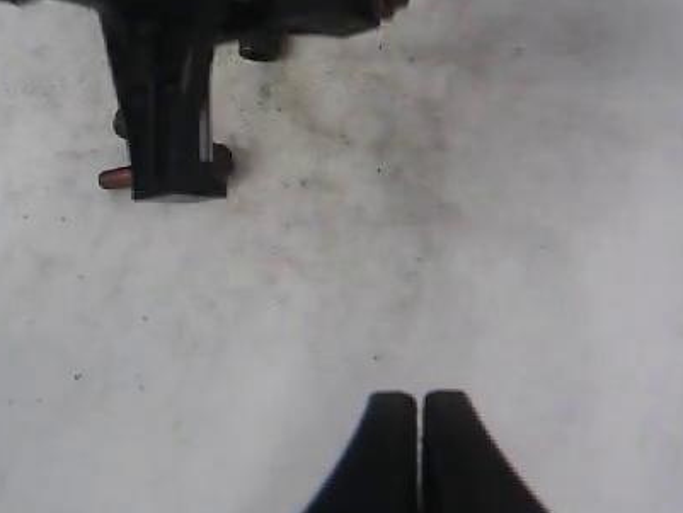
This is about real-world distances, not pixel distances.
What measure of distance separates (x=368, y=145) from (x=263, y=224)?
0.202 ft

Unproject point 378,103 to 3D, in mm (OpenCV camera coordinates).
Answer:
(16, -68, 364)

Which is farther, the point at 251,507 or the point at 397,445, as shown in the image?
the point at 251,507

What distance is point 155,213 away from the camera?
0.413 metres

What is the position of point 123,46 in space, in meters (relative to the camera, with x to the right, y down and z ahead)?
(-0.060, -0.058, 0.235)

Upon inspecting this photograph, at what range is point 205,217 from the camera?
0.399 metres

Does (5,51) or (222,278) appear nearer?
(222,278)

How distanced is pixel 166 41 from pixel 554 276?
0.174 metres

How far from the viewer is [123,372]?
0.412 meters

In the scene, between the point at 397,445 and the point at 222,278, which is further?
the point at 222,278

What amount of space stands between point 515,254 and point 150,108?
0.161 meters

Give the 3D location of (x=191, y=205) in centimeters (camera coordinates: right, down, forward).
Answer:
(-7.1, -2.4, 40.4)

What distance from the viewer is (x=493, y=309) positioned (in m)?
0.331

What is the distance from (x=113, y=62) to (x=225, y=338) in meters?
0.176

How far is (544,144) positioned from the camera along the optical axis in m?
0.328

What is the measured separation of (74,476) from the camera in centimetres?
41.9

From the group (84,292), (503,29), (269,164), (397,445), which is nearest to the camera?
(397,445)

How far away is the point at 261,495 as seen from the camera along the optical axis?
371 millimetres

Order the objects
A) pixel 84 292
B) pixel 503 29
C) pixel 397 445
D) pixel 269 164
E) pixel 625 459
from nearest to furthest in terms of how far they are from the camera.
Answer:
pixel 397 445, pixel 625 459, pixel 503 29, pixel 269 164, pixel 84 292

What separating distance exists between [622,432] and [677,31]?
0.153m

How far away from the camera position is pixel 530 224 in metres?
0.327

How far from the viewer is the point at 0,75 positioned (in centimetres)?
46.9

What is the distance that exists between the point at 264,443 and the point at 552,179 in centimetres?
16.9
